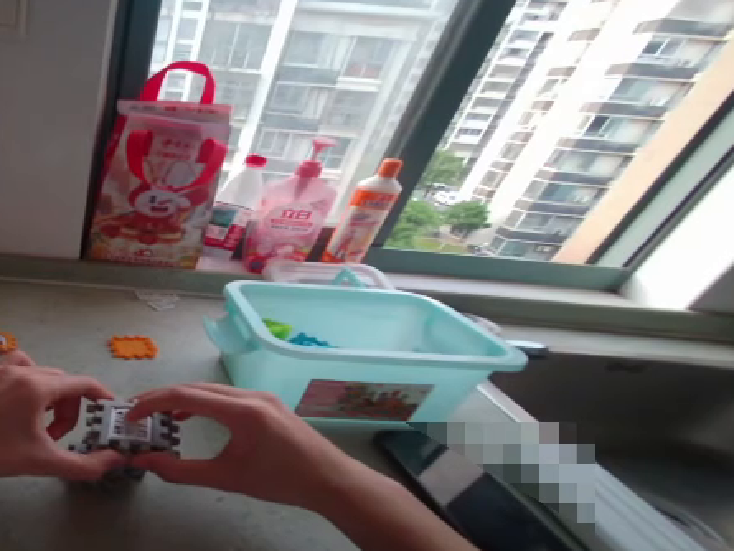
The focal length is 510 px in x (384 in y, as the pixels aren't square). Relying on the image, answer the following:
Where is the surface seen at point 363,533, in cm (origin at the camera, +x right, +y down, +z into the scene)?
(0.1, 20.0, 32.7)

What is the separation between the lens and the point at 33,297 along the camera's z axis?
0.591m

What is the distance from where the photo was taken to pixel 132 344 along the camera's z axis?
54.2cm

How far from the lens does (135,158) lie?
0.569 metres

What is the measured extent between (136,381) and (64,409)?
7.21 inches

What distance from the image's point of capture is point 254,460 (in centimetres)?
31.0

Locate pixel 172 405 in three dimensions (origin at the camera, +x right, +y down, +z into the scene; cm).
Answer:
(-11.1, 11.1, 31.4)

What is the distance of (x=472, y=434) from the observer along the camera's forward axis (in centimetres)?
60.8

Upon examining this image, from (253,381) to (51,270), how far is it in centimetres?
41.1

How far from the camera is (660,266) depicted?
1.163 meters

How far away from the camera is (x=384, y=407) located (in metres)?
0.544

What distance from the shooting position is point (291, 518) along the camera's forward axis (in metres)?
0.394

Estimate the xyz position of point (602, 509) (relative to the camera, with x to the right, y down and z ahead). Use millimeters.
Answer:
(160, 237, 509)

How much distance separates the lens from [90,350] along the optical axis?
1.656 ft

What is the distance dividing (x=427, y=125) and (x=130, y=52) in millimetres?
440
